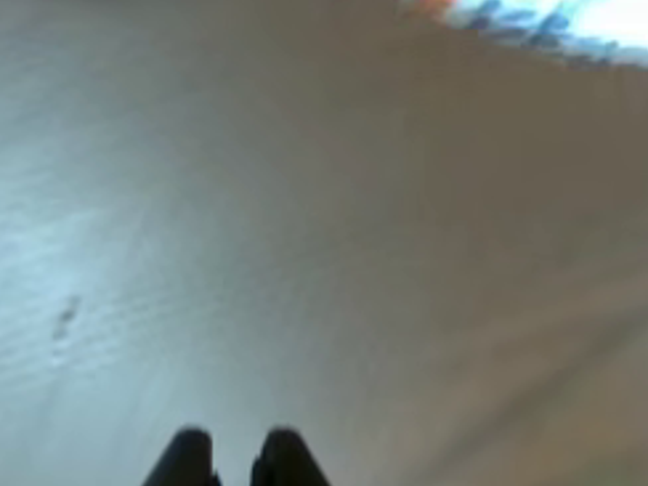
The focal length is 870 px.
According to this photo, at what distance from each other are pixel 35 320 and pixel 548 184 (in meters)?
0.112

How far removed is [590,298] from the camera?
22.4cm

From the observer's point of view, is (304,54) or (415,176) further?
(415,176)

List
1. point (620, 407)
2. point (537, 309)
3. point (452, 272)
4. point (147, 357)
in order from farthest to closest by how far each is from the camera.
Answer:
point (620, 407) → point (537, 309) → point (452, 272) → point (147, 357)

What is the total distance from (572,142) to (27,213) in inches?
4.55

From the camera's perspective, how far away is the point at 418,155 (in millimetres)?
173

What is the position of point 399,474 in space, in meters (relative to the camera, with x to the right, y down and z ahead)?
(0.018, 0.058, 0.226)

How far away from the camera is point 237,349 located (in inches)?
7.03

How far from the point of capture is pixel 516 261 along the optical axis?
0.204 meters

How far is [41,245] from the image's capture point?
0.145 meters

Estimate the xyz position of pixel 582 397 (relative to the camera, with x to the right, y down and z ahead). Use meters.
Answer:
(0.069, 0.041, 0.246)

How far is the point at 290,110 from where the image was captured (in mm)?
154

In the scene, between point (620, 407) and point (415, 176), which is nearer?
point (415, 176)

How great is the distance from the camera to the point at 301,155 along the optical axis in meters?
0.160

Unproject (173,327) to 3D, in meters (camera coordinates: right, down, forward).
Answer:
(-0.030, 0.016, 0.168)

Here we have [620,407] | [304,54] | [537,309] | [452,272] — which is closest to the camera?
[304,54]

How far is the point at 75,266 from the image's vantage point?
0.151m

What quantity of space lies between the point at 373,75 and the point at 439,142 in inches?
0.93

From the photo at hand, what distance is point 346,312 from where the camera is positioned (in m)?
0.187

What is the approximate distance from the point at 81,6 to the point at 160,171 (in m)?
0.033

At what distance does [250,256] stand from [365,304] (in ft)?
0.106

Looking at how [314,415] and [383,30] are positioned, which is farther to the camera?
[314,415]
